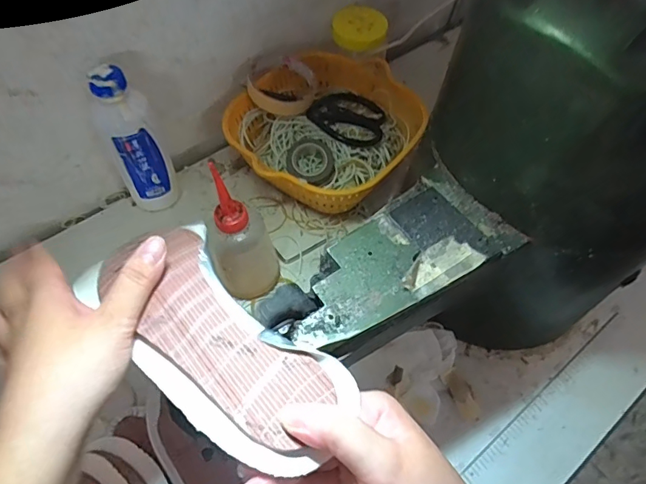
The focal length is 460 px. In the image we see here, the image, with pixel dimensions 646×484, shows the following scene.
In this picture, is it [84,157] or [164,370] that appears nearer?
[164,370]

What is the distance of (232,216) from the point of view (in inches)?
16.05

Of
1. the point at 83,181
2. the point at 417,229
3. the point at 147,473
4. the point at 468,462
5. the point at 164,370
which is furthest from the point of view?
the point at 83,181

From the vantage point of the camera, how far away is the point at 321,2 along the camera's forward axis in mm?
560

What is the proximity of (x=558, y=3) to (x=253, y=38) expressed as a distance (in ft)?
1.206

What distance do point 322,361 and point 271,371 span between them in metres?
0.029

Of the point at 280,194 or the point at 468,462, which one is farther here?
the point at 280,194

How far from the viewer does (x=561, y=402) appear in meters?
0.443

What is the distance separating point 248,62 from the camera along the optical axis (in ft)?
1.771

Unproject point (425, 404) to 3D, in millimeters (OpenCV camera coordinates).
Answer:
(96, 152, 427)

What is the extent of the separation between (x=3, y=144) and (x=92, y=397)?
30.8 centimetres

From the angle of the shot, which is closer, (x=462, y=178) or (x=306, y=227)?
(x=462, y=178)

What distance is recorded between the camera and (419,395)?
42.9 cm

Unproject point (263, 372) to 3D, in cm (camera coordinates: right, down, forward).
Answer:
(-3.4, 7.3, 25.8)

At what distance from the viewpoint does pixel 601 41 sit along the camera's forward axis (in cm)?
22.9

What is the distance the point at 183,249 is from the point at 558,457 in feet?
1.262

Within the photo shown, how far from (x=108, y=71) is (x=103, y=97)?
2.3 centimetres

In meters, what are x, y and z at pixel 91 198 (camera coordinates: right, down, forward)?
(-0.267, -0.050, 0.532)

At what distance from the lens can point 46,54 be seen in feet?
1.306

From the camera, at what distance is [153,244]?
11.30 inches

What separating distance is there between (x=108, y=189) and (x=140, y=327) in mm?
318

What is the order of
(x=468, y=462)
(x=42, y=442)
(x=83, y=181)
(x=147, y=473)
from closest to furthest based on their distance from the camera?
(x=42, y=442), (x=147, y=473), (x=468, y=462), (x=83, y=181)

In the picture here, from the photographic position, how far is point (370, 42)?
56.1 centimetres
